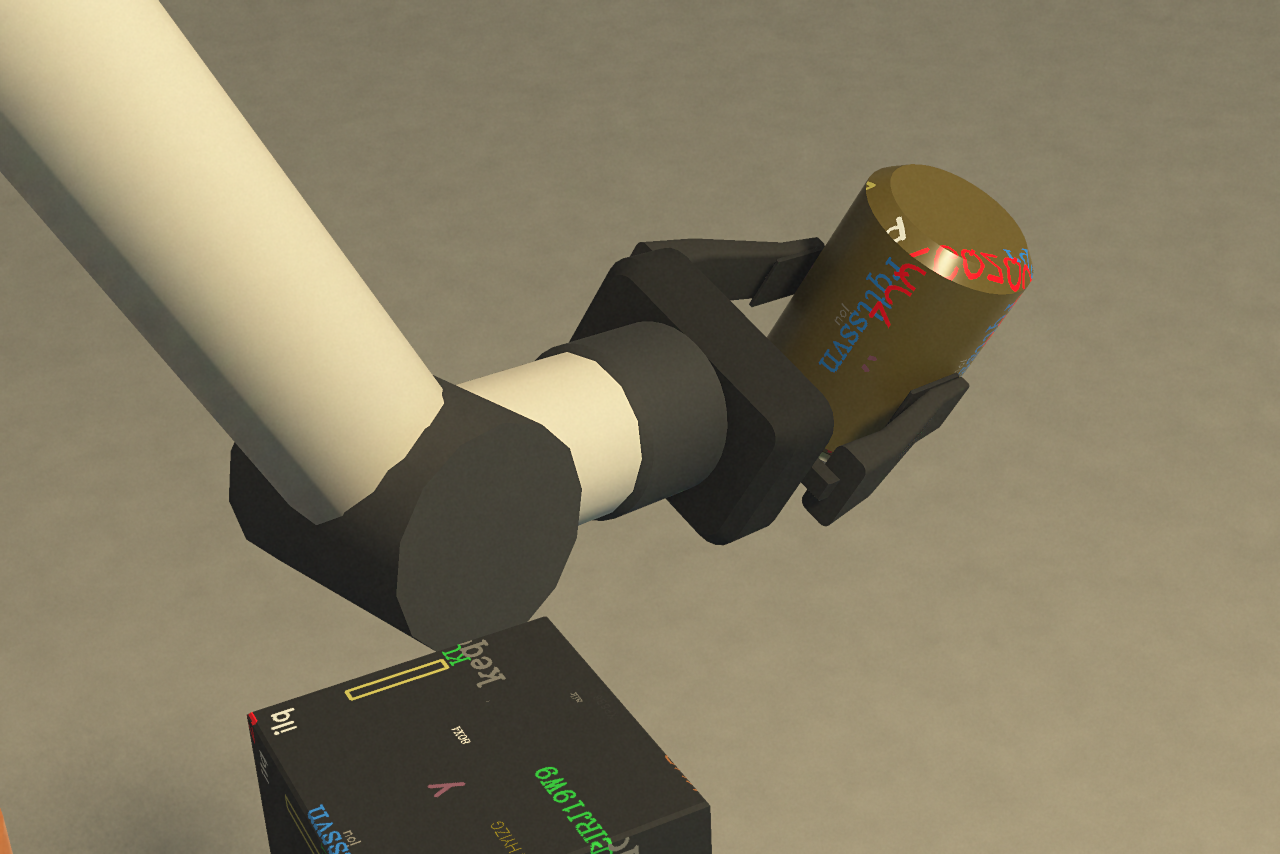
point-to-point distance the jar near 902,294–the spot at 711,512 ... 0.11 m
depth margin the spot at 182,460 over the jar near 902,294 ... 1.50 m
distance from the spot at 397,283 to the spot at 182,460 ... 0.47 m
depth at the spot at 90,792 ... 1.68 m
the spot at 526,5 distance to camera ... 3.51 m
